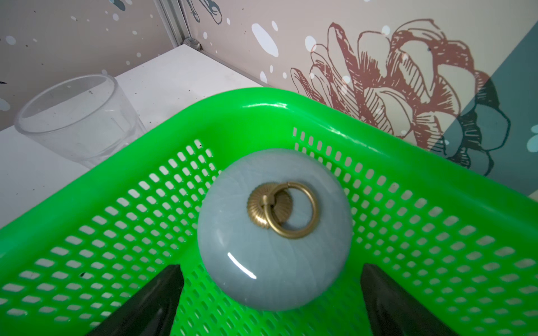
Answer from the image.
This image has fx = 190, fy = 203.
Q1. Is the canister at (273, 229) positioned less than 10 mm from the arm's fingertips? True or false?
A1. false

